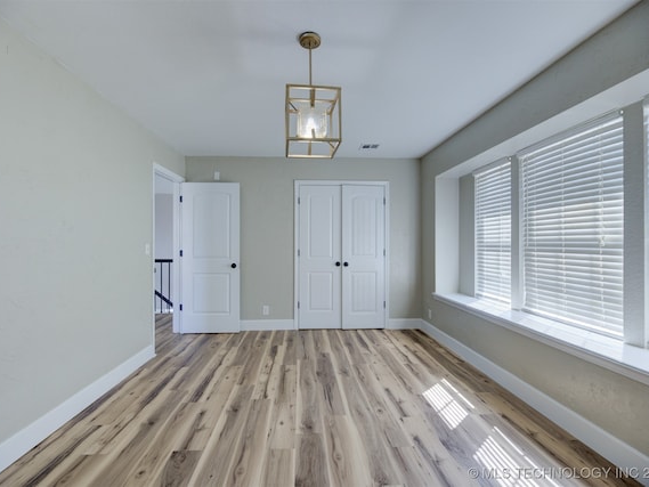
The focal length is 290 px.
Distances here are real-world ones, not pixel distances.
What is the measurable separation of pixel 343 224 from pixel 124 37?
3.05 meters

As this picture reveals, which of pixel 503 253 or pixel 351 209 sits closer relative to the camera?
pixel 503 253

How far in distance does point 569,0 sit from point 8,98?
308 centimetres

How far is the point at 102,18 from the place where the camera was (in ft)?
5.00

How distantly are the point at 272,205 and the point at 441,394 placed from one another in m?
2.99

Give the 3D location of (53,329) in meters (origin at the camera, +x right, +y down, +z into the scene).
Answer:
(-1.81, 0.57, 1.82)

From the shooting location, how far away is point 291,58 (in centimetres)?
190

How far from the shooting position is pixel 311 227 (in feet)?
13.5

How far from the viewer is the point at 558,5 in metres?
1.55

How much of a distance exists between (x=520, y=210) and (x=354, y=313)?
239 centimetres

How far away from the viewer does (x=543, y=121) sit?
7.04 feet

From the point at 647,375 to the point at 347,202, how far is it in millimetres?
3206

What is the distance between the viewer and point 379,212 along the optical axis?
13.9 feet

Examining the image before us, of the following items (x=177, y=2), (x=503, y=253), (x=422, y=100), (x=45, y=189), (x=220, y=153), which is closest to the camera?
(x=177, y=2)

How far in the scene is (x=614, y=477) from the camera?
160cm

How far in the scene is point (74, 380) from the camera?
2000 millimetres

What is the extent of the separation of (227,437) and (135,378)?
4.60 ft

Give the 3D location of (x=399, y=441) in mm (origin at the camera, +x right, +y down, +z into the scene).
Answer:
(465, 1237, 1803)

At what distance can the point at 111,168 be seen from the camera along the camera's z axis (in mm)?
2441

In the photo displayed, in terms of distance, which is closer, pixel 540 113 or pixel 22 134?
pixel 22 134

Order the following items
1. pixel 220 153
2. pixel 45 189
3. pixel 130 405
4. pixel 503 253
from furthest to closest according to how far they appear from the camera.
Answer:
1. pixel 220 153
2. pixel 503 253
3. pixel 130 405
4. pixel 45 189

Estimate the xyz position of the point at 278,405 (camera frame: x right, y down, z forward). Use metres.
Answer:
(-0.35, 1.24, 2.17)

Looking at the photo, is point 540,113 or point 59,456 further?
point 540,113
